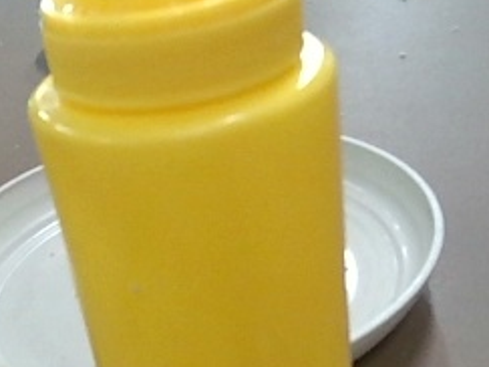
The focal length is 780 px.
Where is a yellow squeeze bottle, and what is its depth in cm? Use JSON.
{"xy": [186, 128], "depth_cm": 9.9}
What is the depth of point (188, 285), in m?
0.111
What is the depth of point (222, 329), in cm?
11.5
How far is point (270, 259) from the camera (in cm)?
11.1
